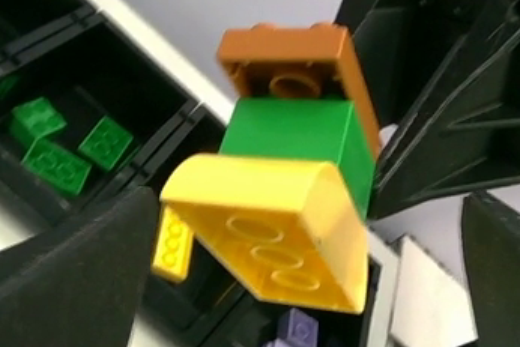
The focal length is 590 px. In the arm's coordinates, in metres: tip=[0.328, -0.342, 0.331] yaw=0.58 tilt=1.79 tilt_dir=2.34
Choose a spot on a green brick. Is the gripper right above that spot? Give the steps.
Green brick: at (301, 152)
Where the gripper would land: (303, 200)
Error right in the image ≈ -0.012 m
Error up in the image ≈ -0.005 m, after correcting for the viewing angle (in raw pixels, the point is above the landing spot)
Image right, in the arm's axes = (cos(yaw), sin(yaw)) = (cos(0.58), sin(0.58)) = (0.836, 0.548)
Image up, in the arm's axes = (-sin(yaw), cos(yaw)) = (-0.548, 0.836)
Move = error right * image right + error up * image up = -0.012 * (0.836, 0.548) + (-0.005) * (-0.548, 0.836) = (-0.007, -0.011) m
Goal = tip + move = (0.328, -0.342) + (-0.007, -0.011) = (0.321, -0.353) m
Distance to move = sqrt((-0.007)^2 + (-0.011)^2) = 0.013 m
Lined up (within 0.02 m)? 0.013 < 0.02, so yes
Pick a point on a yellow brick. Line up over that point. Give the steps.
Yellow brick: at (278, 230)
Where the gripper would land: (303, 200)
Error right in the image ≈ -0.013 m
Error up in the image ≈ -0.026 m
Image right, in the arm's axes = (cos(yaw), sin(yaw)) = (cos(0.58), sin(0.58)) = (0.836, 0.548)
Image up, in the arm's axes = (-sin(yaw), cos(yaw)) = (-0.548, 0.836)
Move = error right * image right + error up * image up = -0.013 * (0.836, 0.548) + (-0.026) * (-0.548, 0.836) = (0.003, -0.029) m
Goal = tip + move = (0.328, -0.342) + (0.003, -0.029) = (0.331, -0.371) m
Distance to move = sqrt(0.003^2 + (-0.029)^2) = 0.029 m
Already lined up (within 0.02 m)? 0.029 >= 0.02, so no
